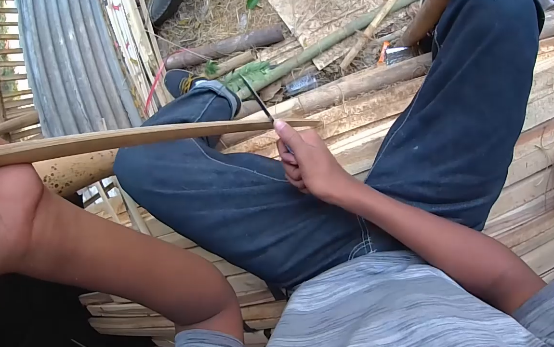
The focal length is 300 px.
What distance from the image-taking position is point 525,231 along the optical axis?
49.8 centimetres

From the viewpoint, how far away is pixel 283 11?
1.17 meters

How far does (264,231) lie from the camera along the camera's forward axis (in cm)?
43.0

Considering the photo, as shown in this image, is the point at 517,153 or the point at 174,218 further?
the point at 517,153

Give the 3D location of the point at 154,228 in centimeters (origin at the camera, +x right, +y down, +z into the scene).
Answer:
(-31.1, 14.4, 70.1)

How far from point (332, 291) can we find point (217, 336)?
0.15m

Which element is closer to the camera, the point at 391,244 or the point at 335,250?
the point at 391,244

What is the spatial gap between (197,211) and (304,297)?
0.616 feet

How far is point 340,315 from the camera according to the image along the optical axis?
11.56 inches

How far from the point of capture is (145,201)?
1.295ft

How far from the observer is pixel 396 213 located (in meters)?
0.32

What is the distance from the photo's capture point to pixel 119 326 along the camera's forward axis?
0.95 meters

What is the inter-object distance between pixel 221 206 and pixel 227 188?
28 mm

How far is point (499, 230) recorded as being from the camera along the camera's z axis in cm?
51.3

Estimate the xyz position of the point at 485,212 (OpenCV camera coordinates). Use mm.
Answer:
(318, 65, 369)

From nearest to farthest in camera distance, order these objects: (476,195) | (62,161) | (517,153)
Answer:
(476,195) < (62,161) < (517,153)

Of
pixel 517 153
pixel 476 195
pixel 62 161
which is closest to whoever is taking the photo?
pixel 476 195

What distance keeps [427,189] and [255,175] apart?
0.25 meters

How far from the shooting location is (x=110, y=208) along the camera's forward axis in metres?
0.71

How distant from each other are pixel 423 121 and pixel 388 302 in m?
0.24

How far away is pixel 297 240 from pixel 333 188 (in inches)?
4.91

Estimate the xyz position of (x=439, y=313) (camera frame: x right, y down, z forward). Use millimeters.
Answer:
(137, 122, 204)
